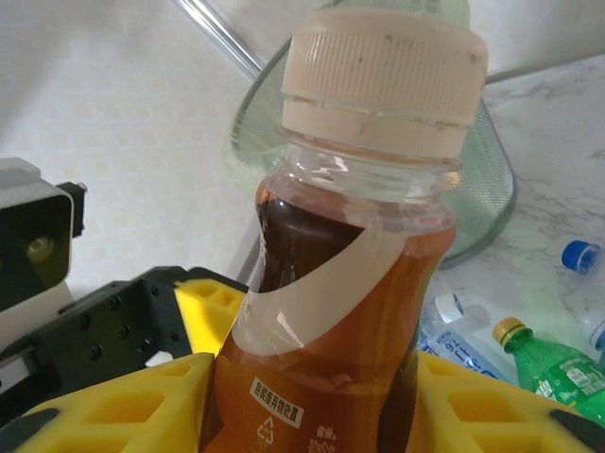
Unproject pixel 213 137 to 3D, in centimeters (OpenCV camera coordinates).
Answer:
(-19.0, -19.8, 79.4)

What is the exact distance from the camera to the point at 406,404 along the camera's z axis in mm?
68

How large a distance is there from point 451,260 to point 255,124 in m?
0.299

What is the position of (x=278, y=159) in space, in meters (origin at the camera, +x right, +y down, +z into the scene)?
(-0.021, -0.062, 0.327)

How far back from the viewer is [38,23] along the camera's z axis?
58.3 centimetres

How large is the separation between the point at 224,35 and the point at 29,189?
77.2 centimetres

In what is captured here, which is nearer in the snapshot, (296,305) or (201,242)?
(296,305)

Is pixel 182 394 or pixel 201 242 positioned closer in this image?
pixel 182 394

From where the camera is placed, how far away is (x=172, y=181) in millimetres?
738

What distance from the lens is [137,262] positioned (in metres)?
0.699

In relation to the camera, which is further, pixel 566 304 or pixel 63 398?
pixel 566 304

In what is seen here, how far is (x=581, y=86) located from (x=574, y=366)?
386 mm

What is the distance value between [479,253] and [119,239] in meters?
0.595

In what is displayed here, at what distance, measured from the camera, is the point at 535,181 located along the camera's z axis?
1.511 ft

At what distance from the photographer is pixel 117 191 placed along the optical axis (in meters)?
0.671

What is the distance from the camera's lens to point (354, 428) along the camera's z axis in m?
0.062

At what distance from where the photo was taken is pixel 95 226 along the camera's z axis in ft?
2.125
